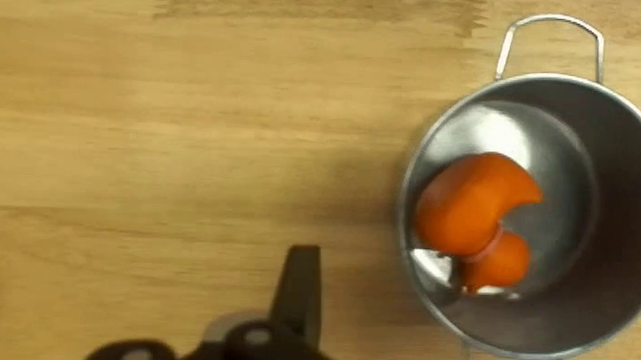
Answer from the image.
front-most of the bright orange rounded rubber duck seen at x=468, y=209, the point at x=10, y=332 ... The bright orange rounded rubber duck seen at x=468, y=209.
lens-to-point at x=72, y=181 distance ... 28.9 cm.
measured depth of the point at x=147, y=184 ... 28.8 cm.
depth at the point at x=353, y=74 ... 28.1 cm.
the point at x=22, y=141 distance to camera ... 28.8 cm.
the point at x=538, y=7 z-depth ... 27.6 cm.
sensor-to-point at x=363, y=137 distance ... 28.4 cm.
